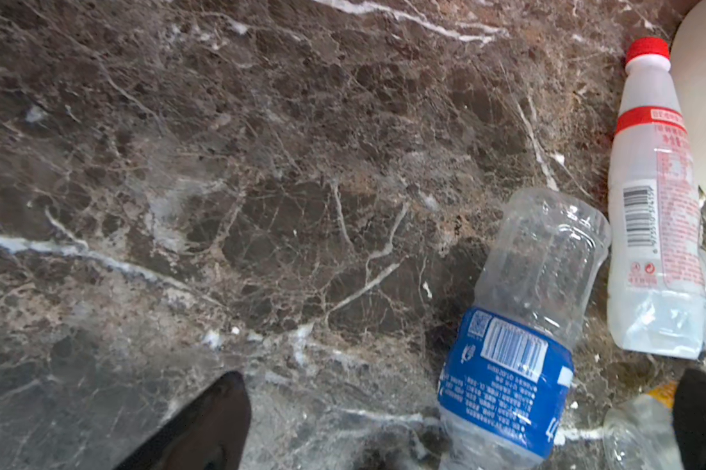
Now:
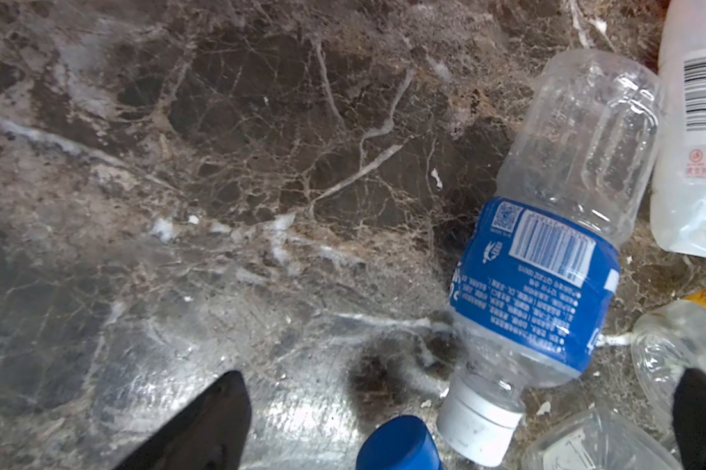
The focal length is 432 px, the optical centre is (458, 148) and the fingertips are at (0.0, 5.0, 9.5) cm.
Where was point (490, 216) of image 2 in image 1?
[467, 323]
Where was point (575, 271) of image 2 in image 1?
[532, 369]
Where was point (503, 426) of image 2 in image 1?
out of view
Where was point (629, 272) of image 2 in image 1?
[597, 369]
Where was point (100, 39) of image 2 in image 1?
[178, 193]
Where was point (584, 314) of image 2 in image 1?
[541, 405]
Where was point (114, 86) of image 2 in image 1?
[185, 227]
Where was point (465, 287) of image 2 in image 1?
[447, 384]
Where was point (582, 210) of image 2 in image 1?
[536, 318]
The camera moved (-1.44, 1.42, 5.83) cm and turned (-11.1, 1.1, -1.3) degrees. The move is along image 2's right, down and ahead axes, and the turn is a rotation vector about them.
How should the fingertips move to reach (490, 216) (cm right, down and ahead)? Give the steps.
Same point in image 1: (467, 323)
Lens distortion: small
With the camera's turn undone = (467, 323) rotated by (11.1, -1.1, 1.3) degrees = (456, 232)
Disparity in x = 456 - 490 = -34 px
Pixels from centre = 456 - 458 = -2 px
Depth = (focal length · move right - pixels from centre · move ahead) / disparity = (432 · (-1.44) - (-2) · 5.83) / (-34) = (-622.08 - (-11.66)) / (-34) = -610.42 / (-34) = 18.0 cm
Right of the camera = (x - centre x) · depth / focal length = (490 - 458) · 18.0 / 432 = 1.3 cm
Down from the camera = (y - centre y) · depth / focal length = (216 - 148) · 18.0 / 432 = 2.8 cm
Offset = (right, down, depth) - fingertips = (1.3, 2.8, 18.0) - (0.0, 5.0, 9.5) = (1.3, -2.2, 8.5) cm
Would closing now pinch that exact spot? no
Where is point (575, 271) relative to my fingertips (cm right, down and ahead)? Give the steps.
Same point in image 1: (532, 369)
Lens distortion: small
With the camera's turn undone = (532, 369) rotated by (11.1, -1.1, 1.3) degrees = (515, 273)
Disparity in x = 515 - 575 = -60 px
Pixels from centre = 515 - 458 = 57 px
Depth = (focal length · move right - pixels from centre · move ahead) / disparity = (432 · (-1.44) - 57 · 5.83) / (-60) = (-622.08 - 332.31) / (-60) = -954.39 / (-60) = 15.9 cm
Right of the camera ≈ 4.3 cm
Down from the camera ≈ 4.3 cm
Offset = (right, down, depth) - fingertips = (4.3, 4.3, 15.9) - (0.0, 5.0, 9.5) = (4.3, -0.7, 6.4) cm
Would closing now pinch that exact spot? no
